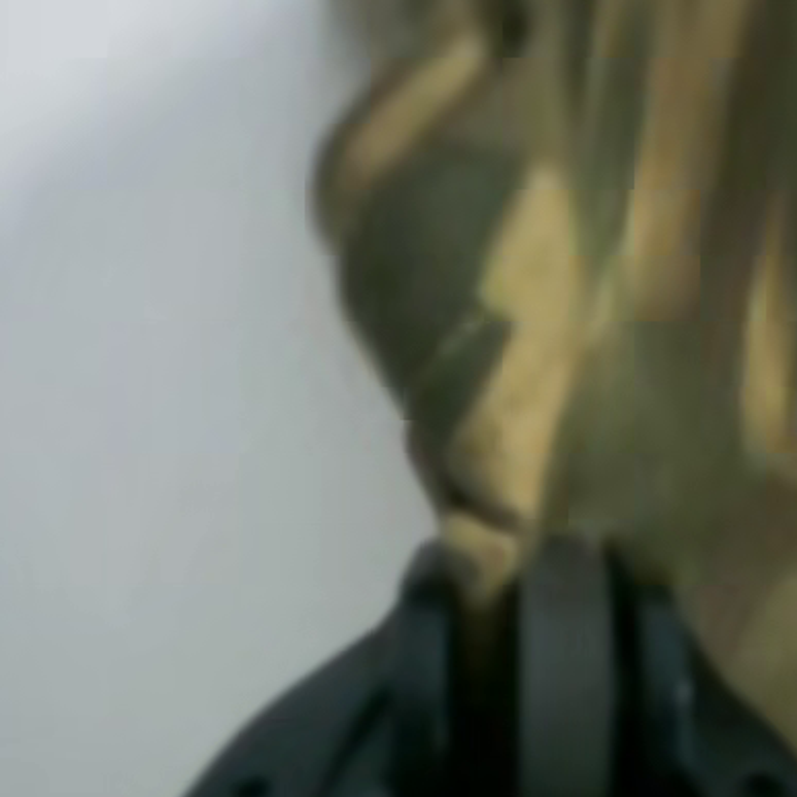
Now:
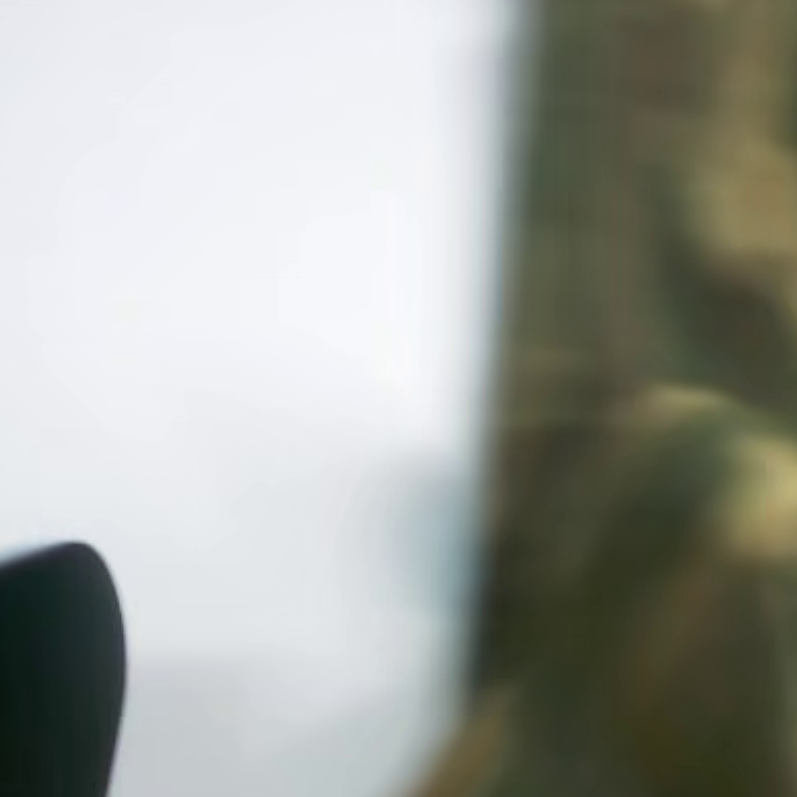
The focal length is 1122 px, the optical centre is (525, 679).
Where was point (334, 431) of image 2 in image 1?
out of view
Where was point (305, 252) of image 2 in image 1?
out of view
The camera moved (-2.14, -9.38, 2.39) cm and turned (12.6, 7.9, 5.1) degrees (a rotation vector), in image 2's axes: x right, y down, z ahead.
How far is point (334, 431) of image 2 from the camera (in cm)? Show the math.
In image 1: out of view, so can't triangulate
Estimated depth ≈ 19.9 cm
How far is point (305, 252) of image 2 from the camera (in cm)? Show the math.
In image 1: out of view, so can't triangulate
Estimated depth ≈ 20.1 cm
